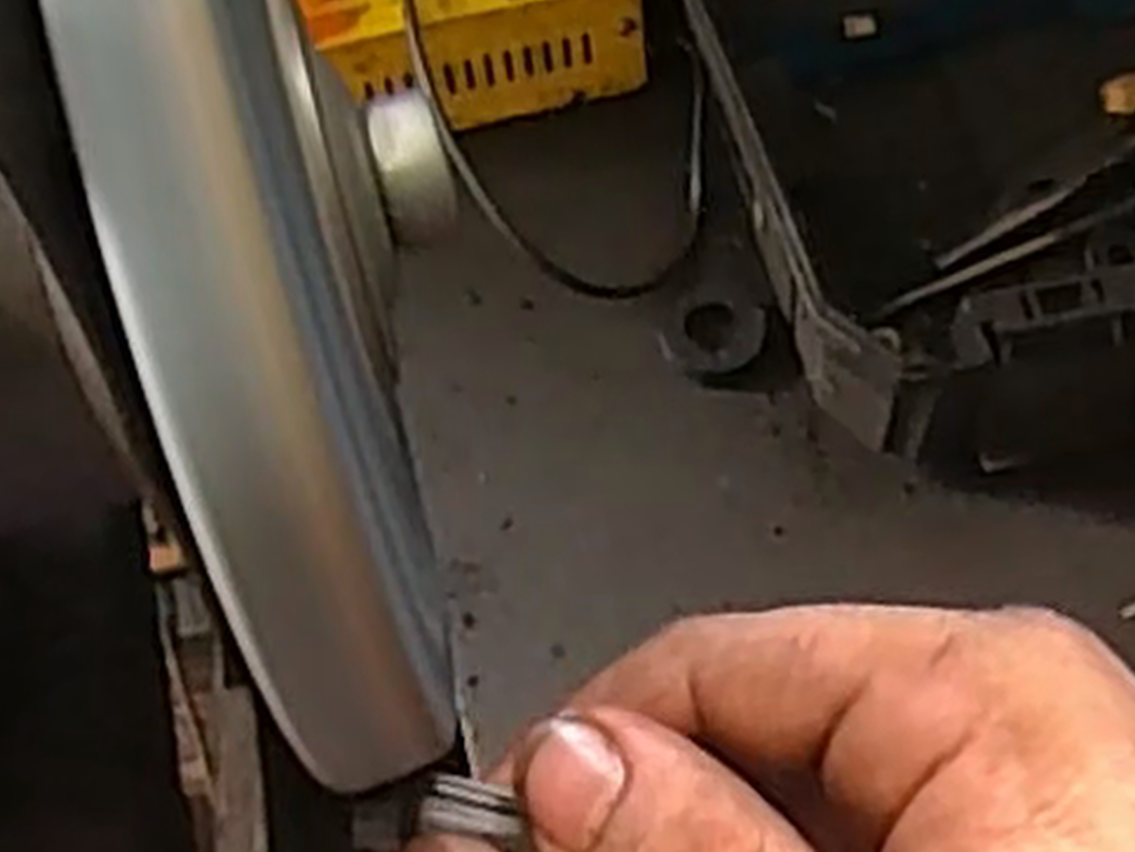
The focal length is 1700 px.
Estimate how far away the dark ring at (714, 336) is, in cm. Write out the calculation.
Edge pixels: (659, 335), (770, 335)
Physical span ≈ 4.2 cm
Span in pixels = 770 - 659 = 111 px
Depth = focal length · physical span / span in pixels = 1700 · 4.2 / 111 = 64.3 cm
